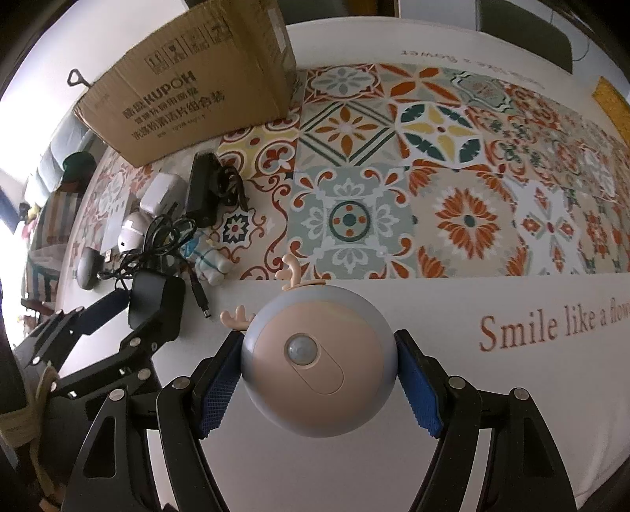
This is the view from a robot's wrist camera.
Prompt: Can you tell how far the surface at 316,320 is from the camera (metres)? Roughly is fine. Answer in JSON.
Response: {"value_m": 0.09}

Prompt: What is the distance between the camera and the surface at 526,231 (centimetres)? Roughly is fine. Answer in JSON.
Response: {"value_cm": 14}

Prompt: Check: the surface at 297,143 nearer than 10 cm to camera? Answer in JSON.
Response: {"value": false}

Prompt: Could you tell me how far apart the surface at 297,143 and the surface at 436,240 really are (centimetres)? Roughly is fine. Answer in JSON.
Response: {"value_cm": 15}

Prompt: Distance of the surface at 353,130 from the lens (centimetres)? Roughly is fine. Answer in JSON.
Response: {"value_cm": 19}

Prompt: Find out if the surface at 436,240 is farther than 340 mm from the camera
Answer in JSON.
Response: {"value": false}

